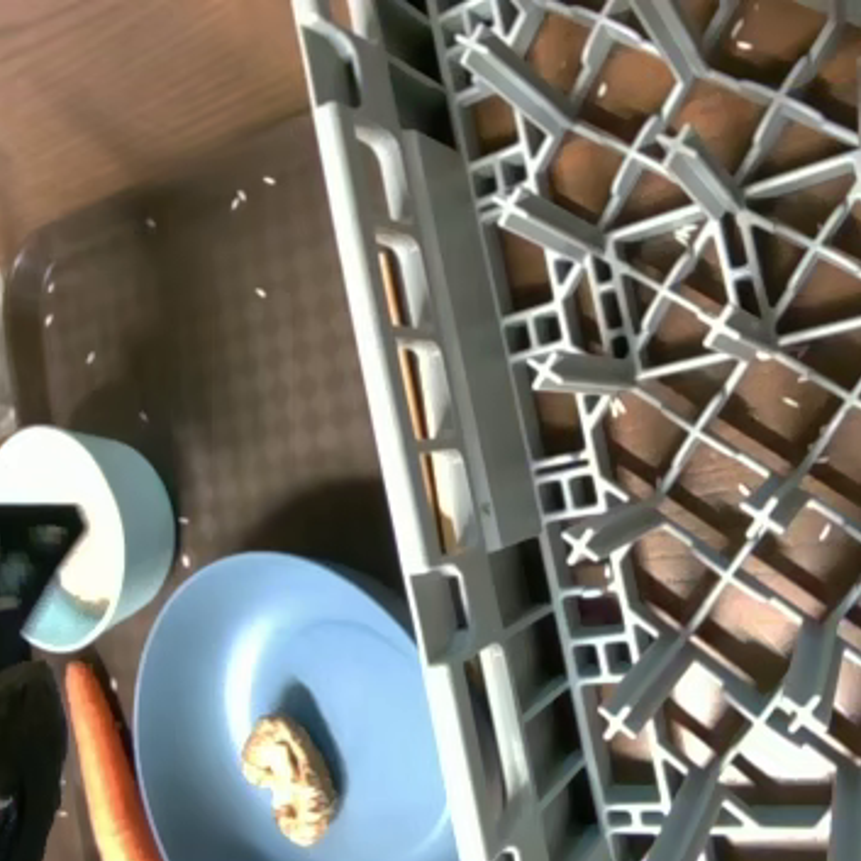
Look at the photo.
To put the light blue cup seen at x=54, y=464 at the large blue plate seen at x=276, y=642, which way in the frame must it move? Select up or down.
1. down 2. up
1. down
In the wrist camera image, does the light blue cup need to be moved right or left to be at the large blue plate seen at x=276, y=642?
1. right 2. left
1. right
